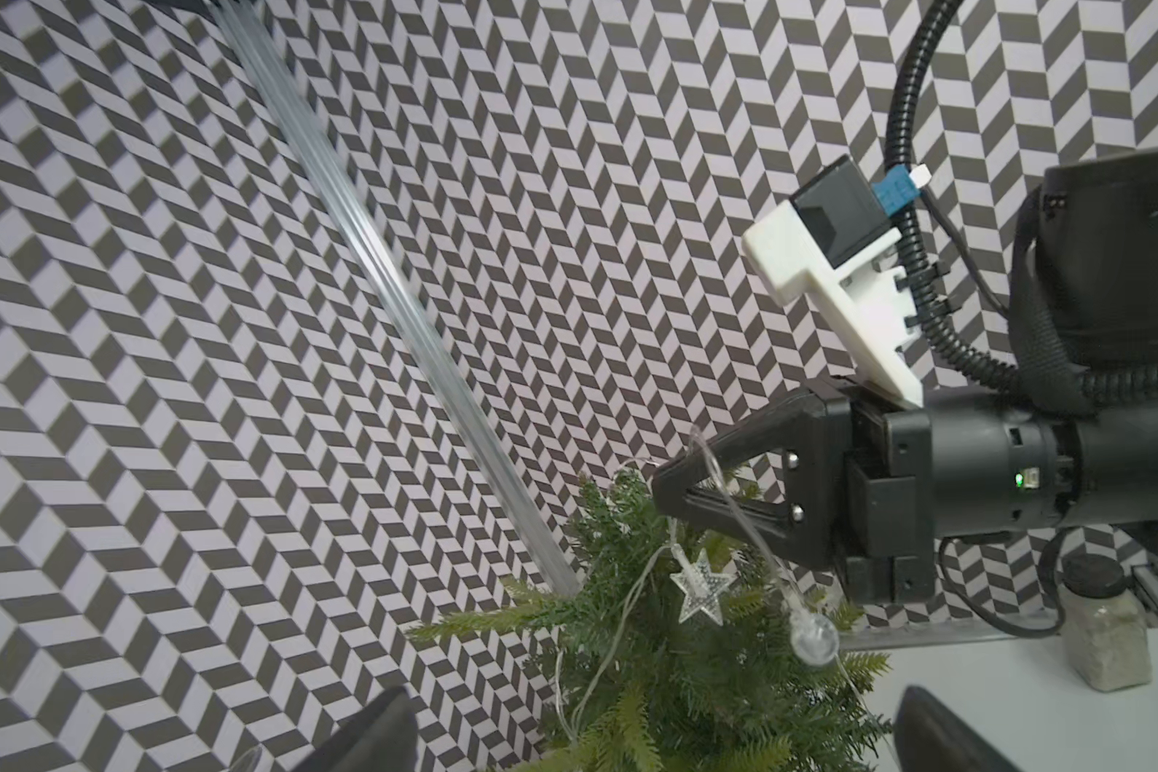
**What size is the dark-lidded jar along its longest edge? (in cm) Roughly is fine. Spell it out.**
eleven centimetres

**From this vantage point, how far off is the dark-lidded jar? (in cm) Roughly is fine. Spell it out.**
forty centimetres

